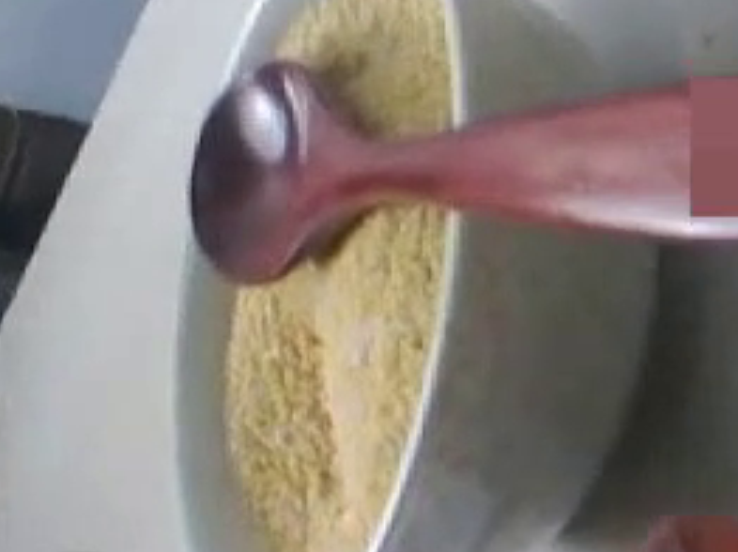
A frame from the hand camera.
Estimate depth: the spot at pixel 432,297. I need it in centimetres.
19.6cm
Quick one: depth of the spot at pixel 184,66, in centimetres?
53.8cm
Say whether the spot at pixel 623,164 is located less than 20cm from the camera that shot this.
Yes
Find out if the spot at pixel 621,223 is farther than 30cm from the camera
No
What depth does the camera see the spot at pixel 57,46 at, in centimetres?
81.5cm
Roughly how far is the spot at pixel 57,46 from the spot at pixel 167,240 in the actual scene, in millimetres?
334mm
